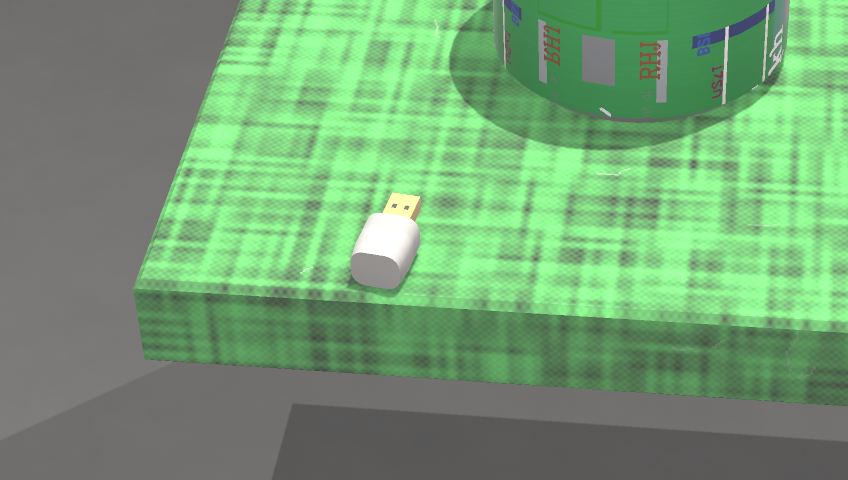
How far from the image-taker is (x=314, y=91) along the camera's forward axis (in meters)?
0.695

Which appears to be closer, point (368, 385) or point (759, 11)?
point (759, 11)

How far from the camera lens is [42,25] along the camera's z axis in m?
1.887

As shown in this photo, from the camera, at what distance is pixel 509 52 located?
0.683 meters

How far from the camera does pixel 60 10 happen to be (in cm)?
190.3

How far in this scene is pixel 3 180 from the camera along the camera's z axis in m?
1.728

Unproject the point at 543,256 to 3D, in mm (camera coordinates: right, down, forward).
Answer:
(33, 4, 631)

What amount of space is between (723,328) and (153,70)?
1.265 meters

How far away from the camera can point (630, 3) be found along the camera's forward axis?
2.109 ft

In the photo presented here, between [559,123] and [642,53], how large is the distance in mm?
38

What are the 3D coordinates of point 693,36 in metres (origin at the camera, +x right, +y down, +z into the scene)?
(0.076, -0.057, 0.651)

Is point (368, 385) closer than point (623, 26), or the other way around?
point (623, 26)

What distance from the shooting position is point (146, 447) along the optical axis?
1.500 metres

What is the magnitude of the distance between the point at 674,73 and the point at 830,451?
853 millimetres

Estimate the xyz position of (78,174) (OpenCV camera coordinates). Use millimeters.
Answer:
(-258, -49, 1730)

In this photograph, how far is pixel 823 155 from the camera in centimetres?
66.0

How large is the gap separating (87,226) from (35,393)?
0.580 ft

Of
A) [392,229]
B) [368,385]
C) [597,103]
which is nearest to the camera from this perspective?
[392,229]

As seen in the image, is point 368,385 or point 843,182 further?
point 368,385

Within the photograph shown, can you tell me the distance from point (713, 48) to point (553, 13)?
0.046 meters

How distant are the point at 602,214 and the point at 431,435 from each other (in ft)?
2.838

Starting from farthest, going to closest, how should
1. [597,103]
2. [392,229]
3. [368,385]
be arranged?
[368,385] → [597,103] → [392,229]

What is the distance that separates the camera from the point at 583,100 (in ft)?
2.193
